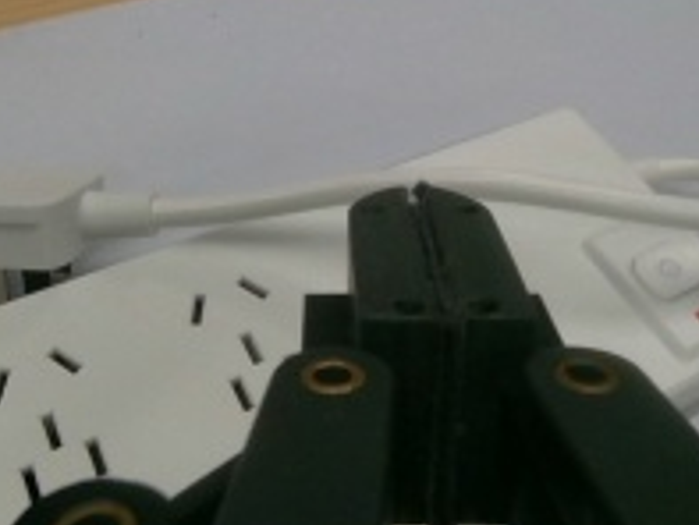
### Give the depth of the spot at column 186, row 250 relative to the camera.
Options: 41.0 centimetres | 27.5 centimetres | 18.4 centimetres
18.4 centimetres

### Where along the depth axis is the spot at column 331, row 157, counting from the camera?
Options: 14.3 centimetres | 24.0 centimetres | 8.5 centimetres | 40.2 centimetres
24.0 centimetres

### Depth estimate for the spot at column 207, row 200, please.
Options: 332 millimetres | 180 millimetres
180 millimetres

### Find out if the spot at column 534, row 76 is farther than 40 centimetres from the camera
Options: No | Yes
No

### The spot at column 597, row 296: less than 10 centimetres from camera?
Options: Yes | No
No

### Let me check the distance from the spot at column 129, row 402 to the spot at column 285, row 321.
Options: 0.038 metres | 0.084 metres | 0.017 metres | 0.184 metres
0.038 metres

